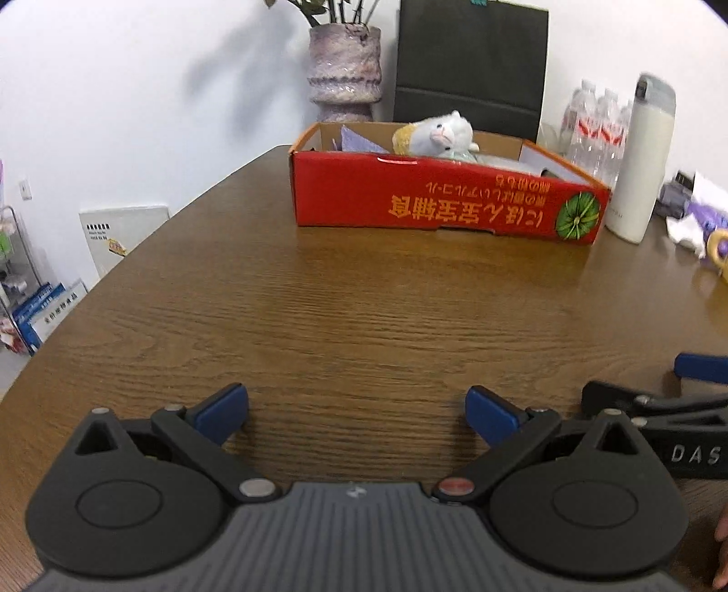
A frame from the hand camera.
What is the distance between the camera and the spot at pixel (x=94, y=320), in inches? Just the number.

7.7

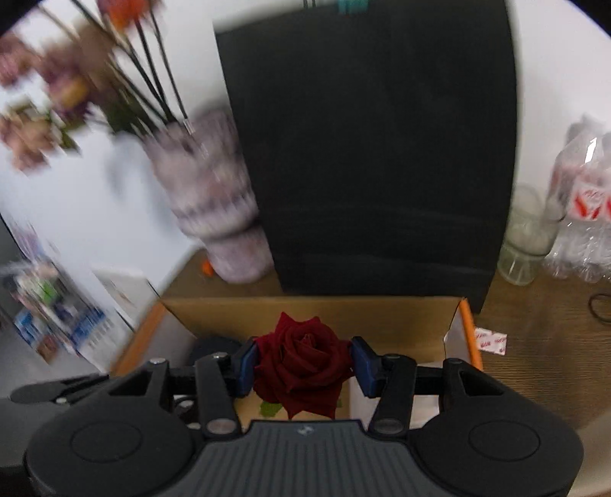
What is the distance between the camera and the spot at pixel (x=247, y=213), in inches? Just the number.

13.1

